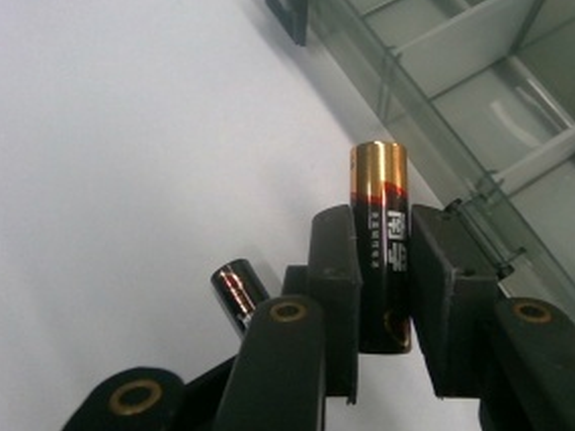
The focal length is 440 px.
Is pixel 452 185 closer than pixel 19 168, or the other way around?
pixel 452 185

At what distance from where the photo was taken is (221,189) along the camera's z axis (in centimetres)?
17.0

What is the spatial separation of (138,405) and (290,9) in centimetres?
14.8

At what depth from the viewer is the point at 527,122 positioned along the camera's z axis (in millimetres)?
162

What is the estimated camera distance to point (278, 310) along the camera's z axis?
69 millimetres

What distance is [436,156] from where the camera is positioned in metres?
0.13

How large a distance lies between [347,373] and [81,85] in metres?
0.17

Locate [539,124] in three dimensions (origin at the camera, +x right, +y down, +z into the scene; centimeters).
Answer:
(9.8, -3.6, 16.1)

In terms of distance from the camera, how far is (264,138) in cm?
17.5

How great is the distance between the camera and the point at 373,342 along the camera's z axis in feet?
0.28

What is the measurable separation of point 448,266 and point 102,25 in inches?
7.59

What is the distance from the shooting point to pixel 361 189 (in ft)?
0.30

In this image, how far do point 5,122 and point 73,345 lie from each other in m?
0.10

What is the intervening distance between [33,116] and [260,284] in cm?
12.1

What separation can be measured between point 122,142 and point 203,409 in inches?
5.48

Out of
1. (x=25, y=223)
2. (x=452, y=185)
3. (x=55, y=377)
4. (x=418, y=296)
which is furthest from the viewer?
(x=25, y=223)

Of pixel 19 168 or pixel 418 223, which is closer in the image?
pixel 418 223

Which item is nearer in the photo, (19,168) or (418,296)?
(418,296)

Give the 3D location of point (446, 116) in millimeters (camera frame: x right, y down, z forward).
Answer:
(62, -39, 166)

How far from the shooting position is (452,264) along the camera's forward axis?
0.229ft

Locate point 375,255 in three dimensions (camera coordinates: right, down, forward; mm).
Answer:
(18, 8, 87)

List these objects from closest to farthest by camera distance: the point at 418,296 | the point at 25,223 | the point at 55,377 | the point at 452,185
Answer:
the point at 418,296
the point at 452,185
the point at 55,377
the point at 25,223

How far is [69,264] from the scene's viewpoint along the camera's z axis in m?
0.17
